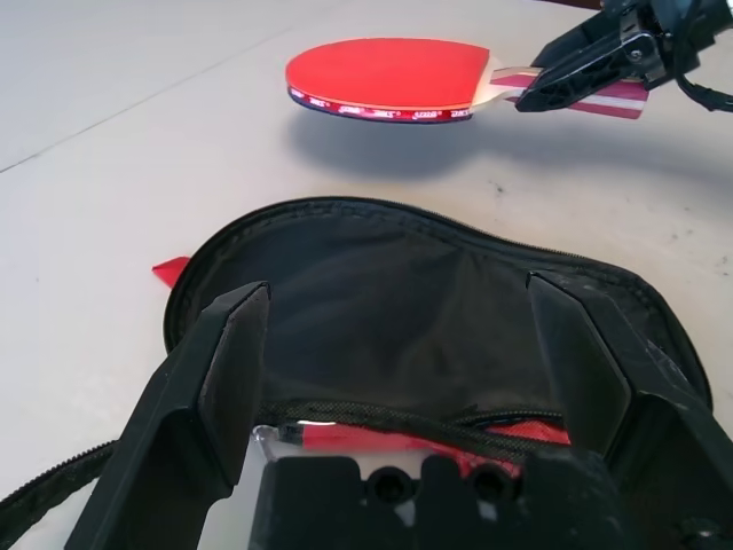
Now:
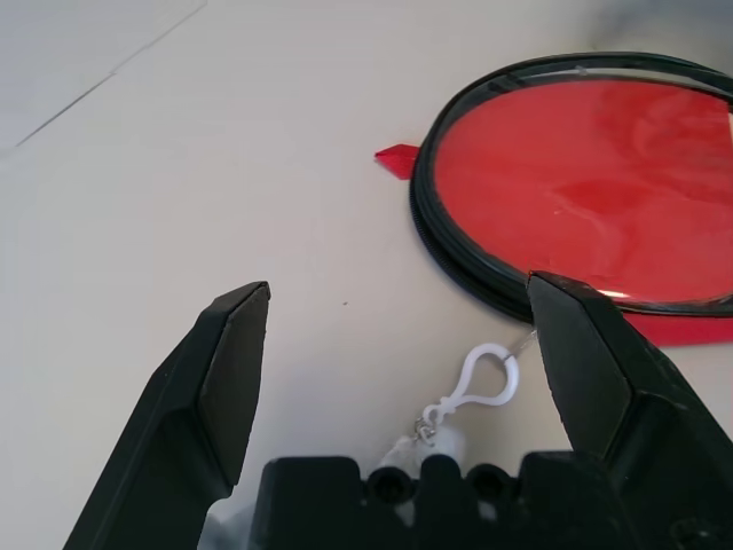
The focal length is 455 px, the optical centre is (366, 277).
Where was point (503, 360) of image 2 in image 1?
hidden
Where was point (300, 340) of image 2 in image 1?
hidden
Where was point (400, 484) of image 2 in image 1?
on the gripper
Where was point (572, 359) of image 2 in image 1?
on the gripper
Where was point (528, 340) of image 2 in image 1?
hidden
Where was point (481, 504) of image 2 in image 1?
on the gripper
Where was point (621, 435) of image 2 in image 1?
on the gripper
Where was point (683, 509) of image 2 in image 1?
on the gripper
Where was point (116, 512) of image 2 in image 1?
on the gripper
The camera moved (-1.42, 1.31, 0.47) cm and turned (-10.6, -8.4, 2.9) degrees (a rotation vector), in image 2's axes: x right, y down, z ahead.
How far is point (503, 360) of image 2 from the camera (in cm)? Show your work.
Same point in image 1: hidden, so can't triangulate
Depth ≈ 19.3 cm
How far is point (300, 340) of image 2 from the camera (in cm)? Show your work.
Same point in image 1: hidden, so can't triangulate
Depth ≈ 20.8 cm
